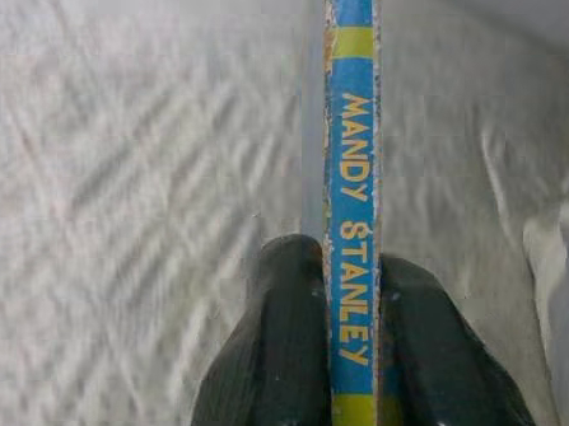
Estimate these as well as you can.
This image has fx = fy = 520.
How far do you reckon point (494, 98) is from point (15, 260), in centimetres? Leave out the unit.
84.8
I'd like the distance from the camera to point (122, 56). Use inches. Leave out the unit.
25.4
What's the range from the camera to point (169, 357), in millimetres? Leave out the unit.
411
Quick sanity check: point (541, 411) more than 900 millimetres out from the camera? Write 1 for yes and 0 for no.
0
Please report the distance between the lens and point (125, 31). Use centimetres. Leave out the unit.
68.2
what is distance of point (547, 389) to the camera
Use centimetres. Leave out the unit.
53.7
